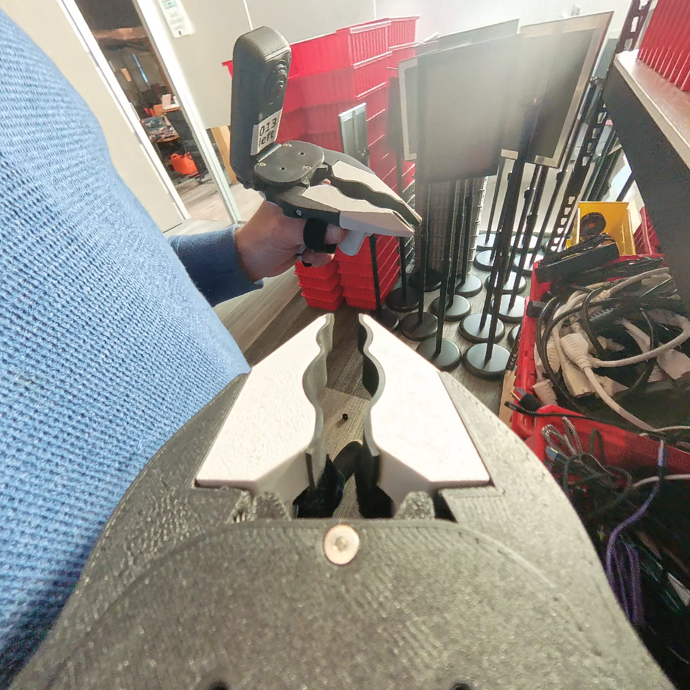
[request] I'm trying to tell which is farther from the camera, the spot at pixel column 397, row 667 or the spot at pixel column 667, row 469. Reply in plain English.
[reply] The spot at pixel column 667, row 469 sits farther back.
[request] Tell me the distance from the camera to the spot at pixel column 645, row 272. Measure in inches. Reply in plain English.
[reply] 18 in.
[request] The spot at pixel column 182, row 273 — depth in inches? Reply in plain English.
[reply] 9 in or so.
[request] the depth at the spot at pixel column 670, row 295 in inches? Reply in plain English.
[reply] It's 18 in away.
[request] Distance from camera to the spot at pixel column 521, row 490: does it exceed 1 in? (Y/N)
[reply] Y
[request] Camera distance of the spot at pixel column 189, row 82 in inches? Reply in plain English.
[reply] I'd say 102 in.
